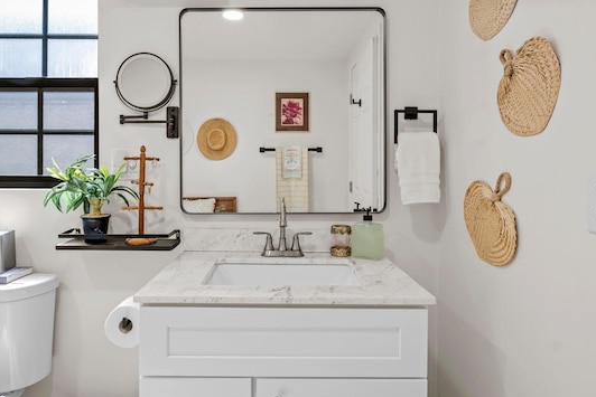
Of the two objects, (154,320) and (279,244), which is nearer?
(154,320)

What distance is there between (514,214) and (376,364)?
562mm

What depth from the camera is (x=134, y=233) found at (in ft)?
6.17

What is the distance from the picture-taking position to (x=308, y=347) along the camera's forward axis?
1272mm

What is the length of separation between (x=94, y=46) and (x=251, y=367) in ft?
5.08

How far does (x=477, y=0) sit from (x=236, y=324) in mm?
1264

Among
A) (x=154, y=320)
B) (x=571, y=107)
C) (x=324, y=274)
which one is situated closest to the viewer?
(x=571, y=107)

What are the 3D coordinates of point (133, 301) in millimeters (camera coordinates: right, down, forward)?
(-464, 291, 1274)

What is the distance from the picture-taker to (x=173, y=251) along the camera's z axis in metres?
1.90

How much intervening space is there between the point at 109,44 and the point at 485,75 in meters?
1.46

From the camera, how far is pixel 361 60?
1.84 meters

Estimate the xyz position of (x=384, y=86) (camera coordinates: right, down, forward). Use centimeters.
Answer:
(35, -46, 185)

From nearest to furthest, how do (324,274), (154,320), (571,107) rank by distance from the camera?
(571,107), (154,320), (324,274)

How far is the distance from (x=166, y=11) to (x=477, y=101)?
1270 mm

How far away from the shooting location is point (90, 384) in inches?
75.0

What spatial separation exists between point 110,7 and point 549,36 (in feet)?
5.31

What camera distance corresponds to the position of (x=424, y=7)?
185cm

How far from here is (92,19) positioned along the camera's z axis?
1.96m

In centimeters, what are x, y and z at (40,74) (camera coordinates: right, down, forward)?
(-115, -55, 197)

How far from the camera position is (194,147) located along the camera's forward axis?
72.8 inches

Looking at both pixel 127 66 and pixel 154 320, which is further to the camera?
pixel 127 66

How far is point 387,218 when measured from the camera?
1896mm

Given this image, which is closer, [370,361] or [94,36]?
[370,361]
